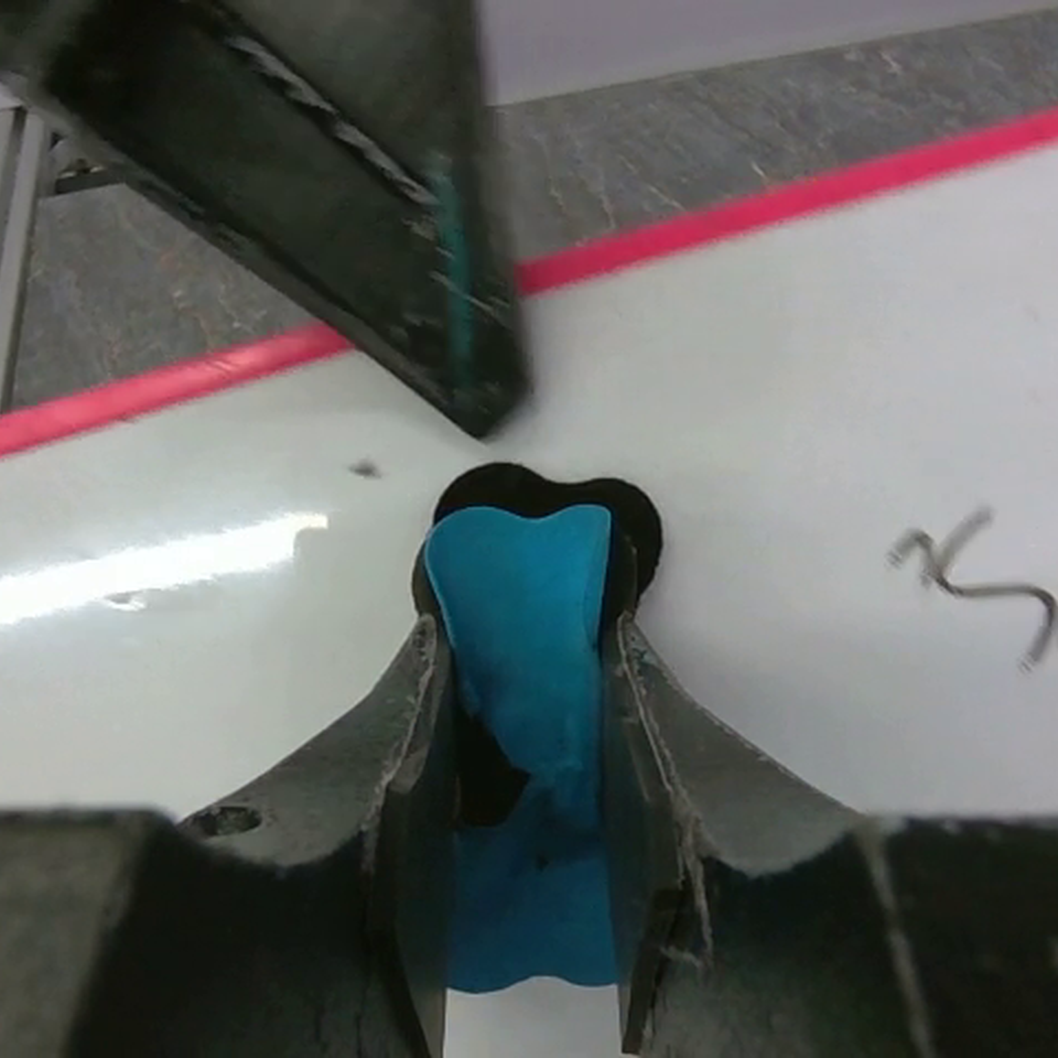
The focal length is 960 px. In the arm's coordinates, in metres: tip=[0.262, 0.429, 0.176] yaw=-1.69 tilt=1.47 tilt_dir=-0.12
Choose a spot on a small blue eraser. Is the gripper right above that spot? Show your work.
Small blue eraser: at (523, 640)
Going straight down, the gripper lands at: (534, 639)
Offset right in the image ~ 0.000 m
Offset up in the image ~ -0.008 m
Image right, in the arm's axes = (cos(yaw), sin(yaw)) = (cos(-1.69), sin(-1.69)) = (-0.119, -0.993)
Image up, in the arm's axes = (-sin(yaw), cos(yaw)) = (0.993, -0.119)
Move = offset right * image right + offset up * image up = 0.000 * (-0.119, -0.993) + (-0.008) * (0.993, -0.119) = (-0.008, 0.001) m
New position = tip + move = (0.262, 0.429) + (-0.008, 0.001) = (0.254, 0.430) m
Length of the move = sqrt((-0.008)**2 + 0.001**2) = 0.008 m
Lined up (within 0.02 m)? 0.008 < 0.02, so yes
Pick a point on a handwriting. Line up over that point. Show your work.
Handwriting: at (1048, 563)
Going straight down, the gripper lands at: (534, 639)
Offset right in the image ~ 0.091 m
Offset up in the image ~ 0.020 m
Image right, in the arm's axes = (cos(yaw), sin(yaw)) = (cos(-1.69), sin(-1.69)) = (-0.119, -0.993)
Image up, in the arm's axes = (-sin(yaw), cos(yaw)) = (0.993, -0.119)
Move = offset right * image right + offset up * image up = 0.091 * (-0.119, -0.993) + 0.020 * (0.993, -0.119) = (0.009, -0.093) m
New position = tip + move = (0.262, 0.429) + (0.009, -0.093) = (0.271, 0.336) m
Length of the move = sqrt(0.009**2 + (-0.093)**2) = 0.093 m
Lined up to begin with (within 0.02 m)? 0.093 >= 0.02, so no
